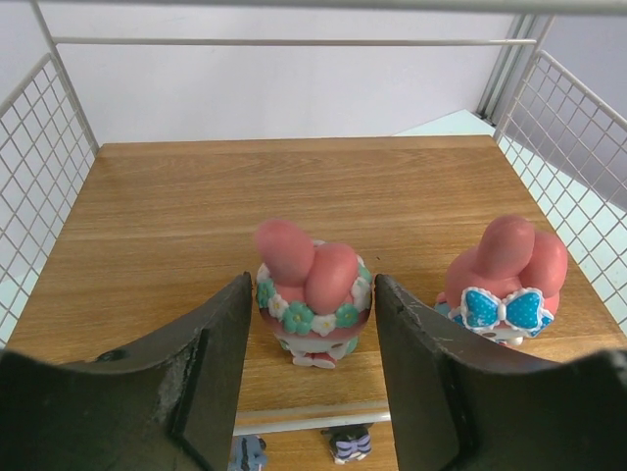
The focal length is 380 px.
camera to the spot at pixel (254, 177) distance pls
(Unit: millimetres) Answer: 252 millimetres
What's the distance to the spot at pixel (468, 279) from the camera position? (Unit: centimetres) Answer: 14.4 centimetres
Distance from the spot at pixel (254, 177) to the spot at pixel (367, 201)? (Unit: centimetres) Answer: 7.6 centimetres
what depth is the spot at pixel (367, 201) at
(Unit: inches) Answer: 9.5 inches
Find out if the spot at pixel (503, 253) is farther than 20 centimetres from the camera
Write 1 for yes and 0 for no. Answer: 0
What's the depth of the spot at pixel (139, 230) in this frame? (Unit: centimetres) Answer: 21.9 centimetres
